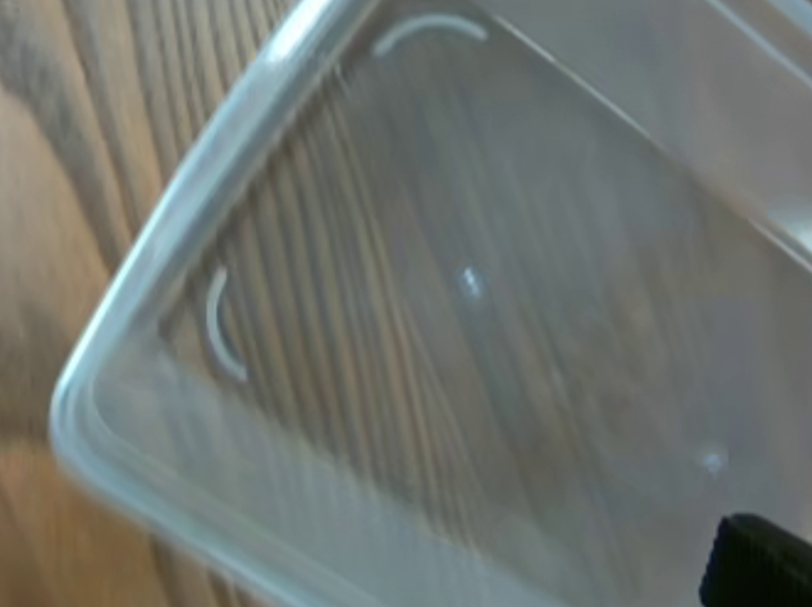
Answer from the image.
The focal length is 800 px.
Question: Distance from the jaw tips to the container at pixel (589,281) along the approach axis? Tell me briefly.
Answer: Roughly 19.1 cm ahead of the tips.

Question: Which way is the container from the fingertips, left or right, and how far? Tell me briefly.
Answer: Should be 9.4 cm right.

